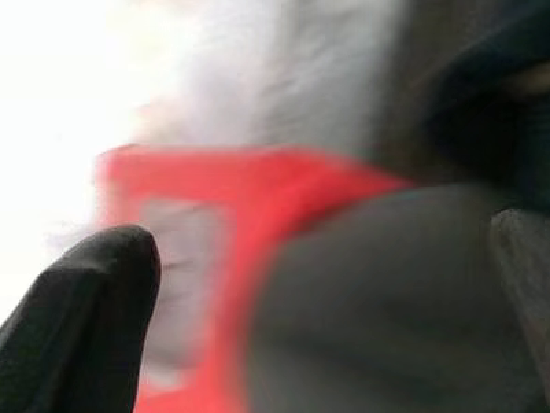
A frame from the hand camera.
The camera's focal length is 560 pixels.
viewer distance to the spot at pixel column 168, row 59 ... 79.8 cm
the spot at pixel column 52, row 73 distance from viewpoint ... 71.7 cm
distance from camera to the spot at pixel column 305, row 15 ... 90.3 cm
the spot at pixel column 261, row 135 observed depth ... 86.9 cm
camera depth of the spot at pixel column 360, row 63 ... 95.2 cm
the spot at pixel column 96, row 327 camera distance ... 6.5 cm
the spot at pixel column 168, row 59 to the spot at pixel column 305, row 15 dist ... 24.8 cm
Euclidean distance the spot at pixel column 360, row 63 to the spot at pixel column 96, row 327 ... 93.7 cm
